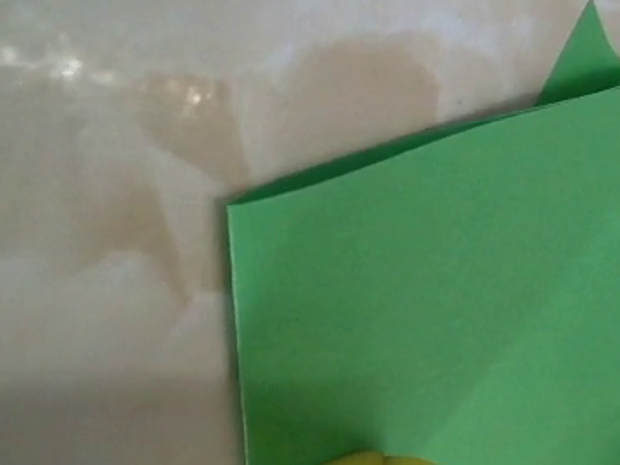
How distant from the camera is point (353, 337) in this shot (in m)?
0.082

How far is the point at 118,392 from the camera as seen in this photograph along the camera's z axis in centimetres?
6.4

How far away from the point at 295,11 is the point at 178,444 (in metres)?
0.044

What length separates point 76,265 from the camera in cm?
5.7

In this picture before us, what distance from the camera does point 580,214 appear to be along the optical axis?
107 mm

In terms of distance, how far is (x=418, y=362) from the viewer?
9.1 cm

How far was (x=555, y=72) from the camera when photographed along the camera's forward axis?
0.099 metres

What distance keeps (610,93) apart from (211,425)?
0.077 meters

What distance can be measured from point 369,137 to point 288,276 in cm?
1.8

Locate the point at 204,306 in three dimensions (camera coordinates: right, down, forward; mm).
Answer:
(-10, 7, 68)

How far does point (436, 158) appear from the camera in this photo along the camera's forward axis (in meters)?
0.083

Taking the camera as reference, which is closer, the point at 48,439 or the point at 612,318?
the point at 48,439

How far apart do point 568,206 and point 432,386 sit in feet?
0.117

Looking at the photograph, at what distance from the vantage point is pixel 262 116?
0.214 ft

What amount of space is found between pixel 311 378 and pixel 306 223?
1.9 cm

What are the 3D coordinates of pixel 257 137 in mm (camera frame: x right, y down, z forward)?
(-5, -9, 65)

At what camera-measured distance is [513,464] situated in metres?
0.115

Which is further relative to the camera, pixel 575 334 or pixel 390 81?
pixel 575 334

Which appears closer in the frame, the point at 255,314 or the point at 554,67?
the point at 255,314

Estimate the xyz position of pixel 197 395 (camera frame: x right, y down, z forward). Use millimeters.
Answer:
(-11, 16, 70)

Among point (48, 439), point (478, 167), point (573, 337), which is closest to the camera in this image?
point (48, 439)

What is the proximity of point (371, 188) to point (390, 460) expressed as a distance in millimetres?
36

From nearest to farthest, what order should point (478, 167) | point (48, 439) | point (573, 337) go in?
1. point (48, 439)
2. point (478, 167)
3. point (573, 337)
